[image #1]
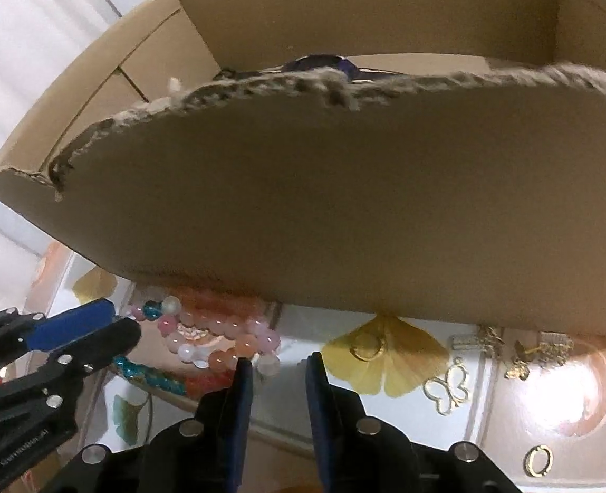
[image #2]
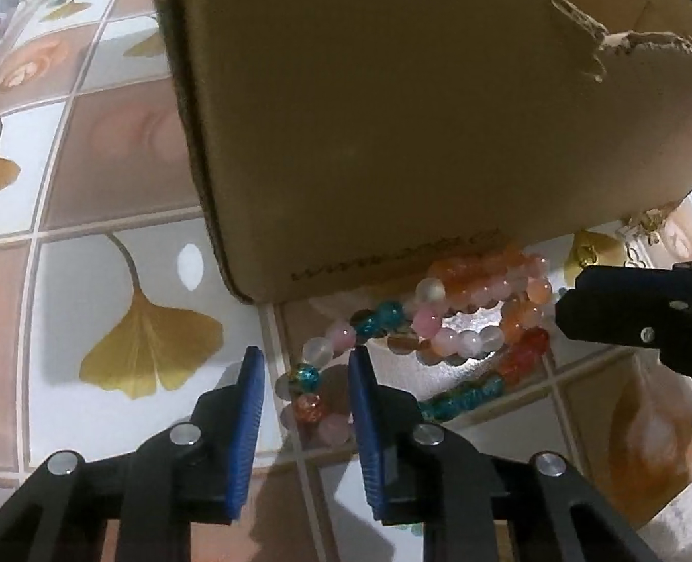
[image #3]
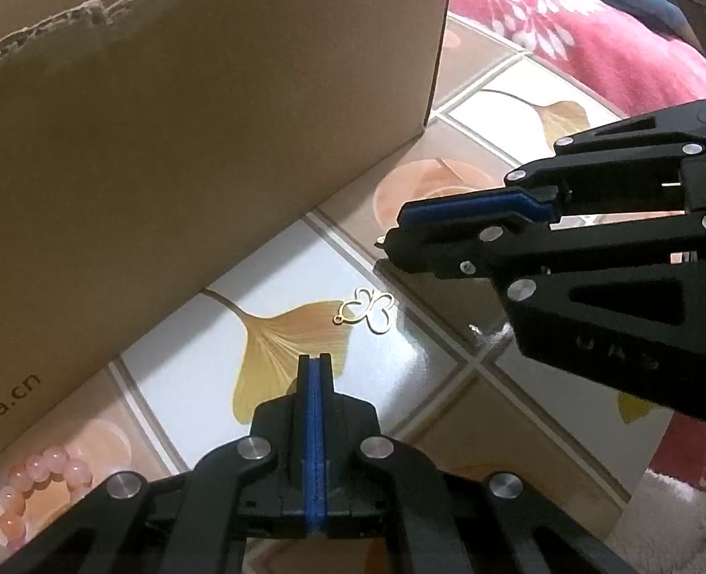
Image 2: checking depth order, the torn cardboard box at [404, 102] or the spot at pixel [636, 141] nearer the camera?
torn cardboard box at [404, 102]

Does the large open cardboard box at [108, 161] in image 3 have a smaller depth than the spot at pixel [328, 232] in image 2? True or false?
true

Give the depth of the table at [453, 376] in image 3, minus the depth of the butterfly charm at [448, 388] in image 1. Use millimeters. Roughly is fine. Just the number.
25

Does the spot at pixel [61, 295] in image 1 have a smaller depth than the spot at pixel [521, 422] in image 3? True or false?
false

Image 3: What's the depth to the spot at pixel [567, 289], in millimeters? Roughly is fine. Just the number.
80

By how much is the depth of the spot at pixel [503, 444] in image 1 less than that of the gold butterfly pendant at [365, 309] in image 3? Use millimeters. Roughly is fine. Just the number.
55

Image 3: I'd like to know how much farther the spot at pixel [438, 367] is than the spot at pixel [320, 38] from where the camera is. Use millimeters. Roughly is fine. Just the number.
30

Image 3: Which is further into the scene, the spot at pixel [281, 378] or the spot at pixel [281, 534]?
spot at pixel [281, 378]

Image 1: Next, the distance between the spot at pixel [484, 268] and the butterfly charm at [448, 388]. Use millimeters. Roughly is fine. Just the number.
61

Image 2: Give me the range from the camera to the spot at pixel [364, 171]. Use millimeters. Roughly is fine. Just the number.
82

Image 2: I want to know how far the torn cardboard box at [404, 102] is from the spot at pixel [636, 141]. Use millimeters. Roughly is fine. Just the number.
95

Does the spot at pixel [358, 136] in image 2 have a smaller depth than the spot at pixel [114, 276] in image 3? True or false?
true

